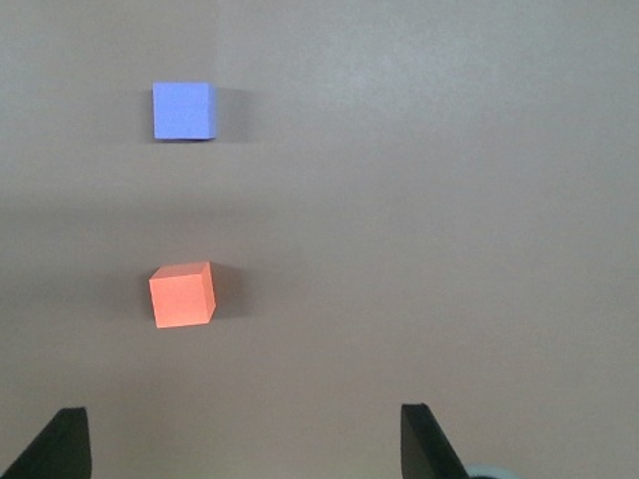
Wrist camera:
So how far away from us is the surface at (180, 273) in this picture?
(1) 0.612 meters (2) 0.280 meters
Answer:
1
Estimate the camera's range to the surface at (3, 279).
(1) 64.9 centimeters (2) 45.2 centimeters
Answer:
1
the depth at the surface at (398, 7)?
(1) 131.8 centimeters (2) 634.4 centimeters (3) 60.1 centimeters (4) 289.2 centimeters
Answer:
3
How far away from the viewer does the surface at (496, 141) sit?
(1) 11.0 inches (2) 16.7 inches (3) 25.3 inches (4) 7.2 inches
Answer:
3
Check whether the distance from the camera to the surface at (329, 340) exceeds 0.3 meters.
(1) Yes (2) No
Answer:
1
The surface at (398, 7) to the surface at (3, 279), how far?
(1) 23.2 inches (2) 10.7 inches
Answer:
1
